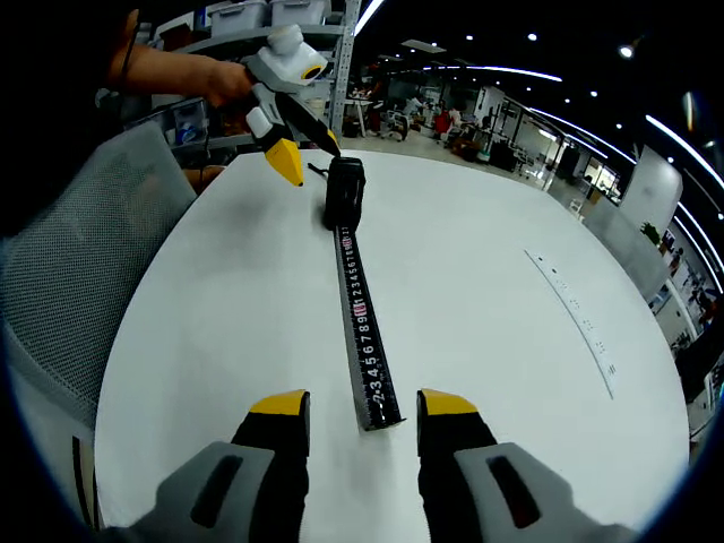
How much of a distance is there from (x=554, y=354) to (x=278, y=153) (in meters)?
0.364

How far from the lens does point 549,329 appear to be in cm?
23.5

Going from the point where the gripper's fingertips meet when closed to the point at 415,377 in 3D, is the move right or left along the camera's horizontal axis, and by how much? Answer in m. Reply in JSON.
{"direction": "right", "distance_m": 0.034}

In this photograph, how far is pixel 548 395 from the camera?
0.561 ft

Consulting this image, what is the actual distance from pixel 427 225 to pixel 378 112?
453.5 cm

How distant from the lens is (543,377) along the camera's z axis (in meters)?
0.186

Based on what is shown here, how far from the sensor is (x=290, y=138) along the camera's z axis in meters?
0.197

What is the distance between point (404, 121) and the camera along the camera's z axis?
12.371ft

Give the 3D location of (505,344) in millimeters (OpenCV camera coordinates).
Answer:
(141, 66, 213)

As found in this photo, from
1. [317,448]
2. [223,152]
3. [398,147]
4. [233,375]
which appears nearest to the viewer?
[317,448]

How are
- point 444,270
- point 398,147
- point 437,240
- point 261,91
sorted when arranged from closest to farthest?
1. point 261,91
2. point 444,270
3. point 437,240
4. point 398,147

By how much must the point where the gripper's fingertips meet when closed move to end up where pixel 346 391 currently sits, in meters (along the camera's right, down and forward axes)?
(-0.020, 0.021, 0.038)

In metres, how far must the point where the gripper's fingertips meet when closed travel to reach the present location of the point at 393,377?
0.055

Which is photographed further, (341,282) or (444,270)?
(444,270)

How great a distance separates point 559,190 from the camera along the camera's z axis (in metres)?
3.621

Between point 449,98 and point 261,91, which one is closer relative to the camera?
point 261,91

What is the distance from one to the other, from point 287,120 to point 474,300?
1.082 feet

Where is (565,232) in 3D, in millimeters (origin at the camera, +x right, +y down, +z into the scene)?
(561, -138, 502)

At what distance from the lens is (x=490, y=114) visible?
3.945 meters

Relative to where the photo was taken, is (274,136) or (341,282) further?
(341,282)

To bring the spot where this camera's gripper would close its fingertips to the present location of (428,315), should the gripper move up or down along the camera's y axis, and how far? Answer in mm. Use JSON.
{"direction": "up", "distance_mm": 28}

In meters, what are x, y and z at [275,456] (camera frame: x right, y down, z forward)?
(-0.030, 0.056, 0.057)

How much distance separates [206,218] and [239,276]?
0.158 meters

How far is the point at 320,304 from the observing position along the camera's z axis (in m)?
0.218

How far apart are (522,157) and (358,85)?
3.784m

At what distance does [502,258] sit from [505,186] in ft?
1.615

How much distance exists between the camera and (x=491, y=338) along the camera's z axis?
216 millimetres
